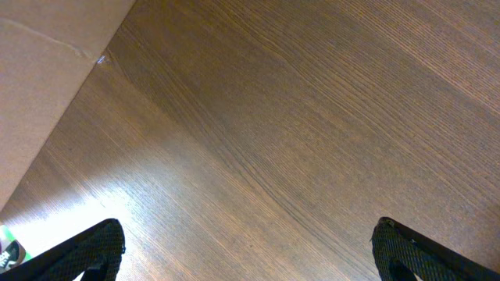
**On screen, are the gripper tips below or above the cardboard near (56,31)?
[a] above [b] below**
[b]

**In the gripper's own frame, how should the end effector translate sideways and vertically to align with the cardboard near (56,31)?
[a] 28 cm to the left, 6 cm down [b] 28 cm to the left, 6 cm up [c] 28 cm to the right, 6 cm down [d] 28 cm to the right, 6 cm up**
[b]

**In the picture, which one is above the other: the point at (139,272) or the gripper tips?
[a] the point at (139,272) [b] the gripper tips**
[b]

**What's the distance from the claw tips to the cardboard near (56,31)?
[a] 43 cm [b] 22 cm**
[a]

